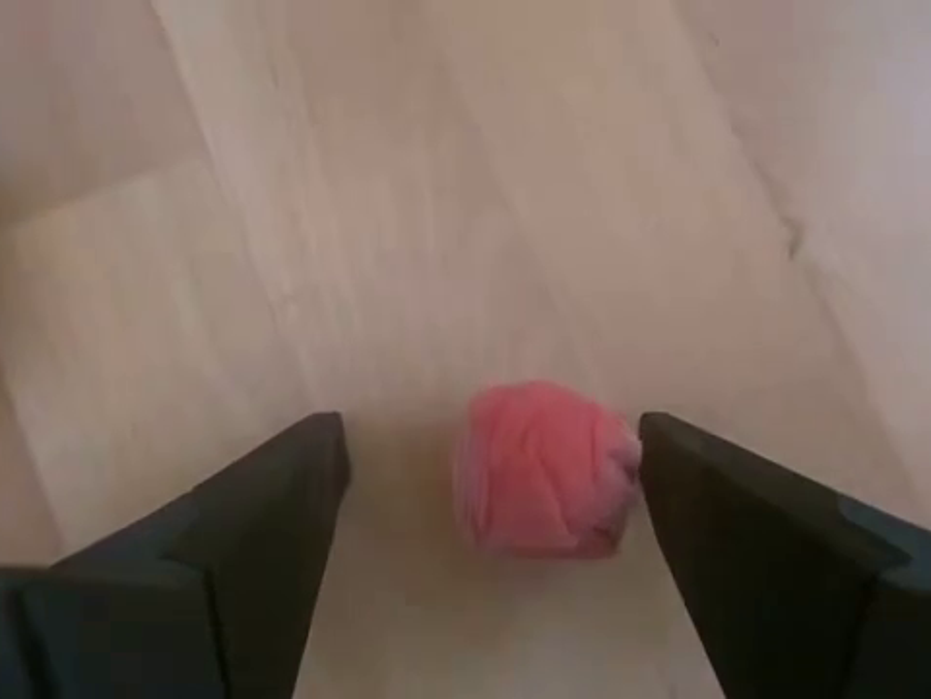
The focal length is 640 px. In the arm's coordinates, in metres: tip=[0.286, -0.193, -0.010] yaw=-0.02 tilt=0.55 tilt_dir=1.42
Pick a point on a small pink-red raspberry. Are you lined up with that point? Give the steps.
Small pink-red raspberry: at (547, 468)
Where the gripper would land: (478, 456)
Error right in the image ≈ 0.009 m
Error up in the image ≈ -0.002 m
Image right, in the arm's axes = (cos(yaw), sin(yaw)) = (cos(-0.02), sin(-0.02)) = (1.000, -0.020)
Image up, in the arm's axes = (-sin(yaw), cos(yaw)) = (0.020, 1.000)
Move = error right * image right + error up * image up = 0.009 * (1.000, -0.020) + (-0.002) * (0.020, 1.000) = (0.009, -0.002) m
New position = tip + move = (0.286, -0.193) + (0.009, -0.002) = (0.295, -0.195) m
Length of the move = sqrt(0.009^2 + (-0.002)^2) = 0.009 m
Lined up (within 0.02 m)? 0.009 < 0.02, so yes
